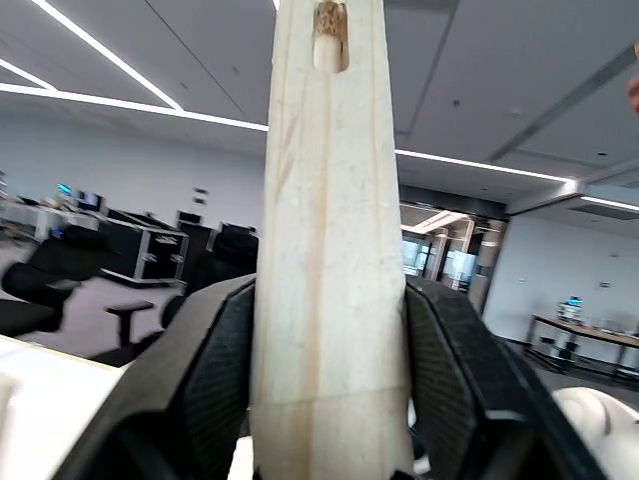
(1) Is the small notch at [329, 45] nearer to the point the photo was taken from than the surface at [328, 285]?
Solution: No.
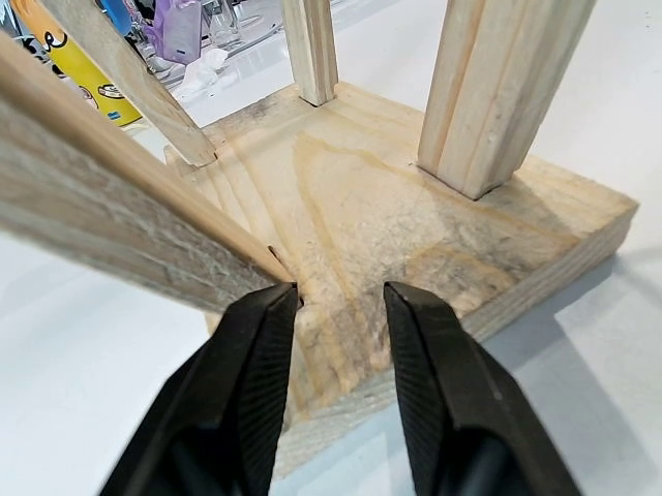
(2) Is the surface at [106, 136] nearer to the point the photo was taken from than the seat board at [353, 197]?
Solution: Yes.
